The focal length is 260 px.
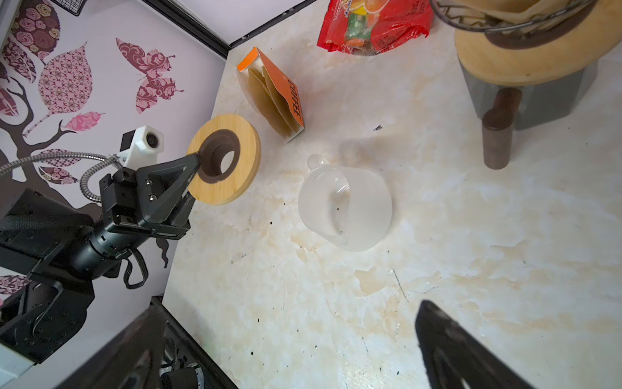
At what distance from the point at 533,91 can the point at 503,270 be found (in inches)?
5.88

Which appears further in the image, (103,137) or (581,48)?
(103,137)

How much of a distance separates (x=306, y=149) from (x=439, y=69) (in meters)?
0.223

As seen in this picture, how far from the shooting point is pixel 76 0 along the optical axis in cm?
47.8

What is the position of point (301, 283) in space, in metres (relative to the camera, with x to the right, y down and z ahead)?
(-0.017, 0.125, 0.400)

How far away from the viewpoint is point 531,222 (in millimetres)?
255

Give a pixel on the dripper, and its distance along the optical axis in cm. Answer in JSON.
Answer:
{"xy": [457, 21], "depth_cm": 16.2}

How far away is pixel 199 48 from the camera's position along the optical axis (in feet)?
2.390

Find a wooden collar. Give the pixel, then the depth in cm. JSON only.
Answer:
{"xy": [550, 61], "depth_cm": 17.6}

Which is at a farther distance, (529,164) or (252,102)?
(252,102)

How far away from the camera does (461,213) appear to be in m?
0.289

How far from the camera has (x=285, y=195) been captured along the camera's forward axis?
18.07 inches

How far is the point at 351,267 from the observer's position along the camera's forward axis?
35.5cm

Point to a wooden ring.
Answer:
(241, 160)

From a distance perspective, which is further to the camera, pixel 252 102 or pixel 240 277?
pixel 240 277

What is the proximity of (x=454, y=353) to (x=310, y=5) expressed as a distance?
0.620m

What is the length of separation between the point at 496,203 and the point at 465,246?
0.162ft

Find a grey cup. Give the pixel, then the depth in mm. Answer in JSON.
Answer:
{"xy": [550, 103], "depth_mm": 228}

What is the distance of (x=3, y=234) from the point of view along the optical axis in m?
0.228

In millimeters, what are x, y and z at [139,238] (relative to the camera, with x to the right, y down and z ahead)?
(-205, 49, 291)

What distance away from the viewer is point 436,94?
0.327 meters
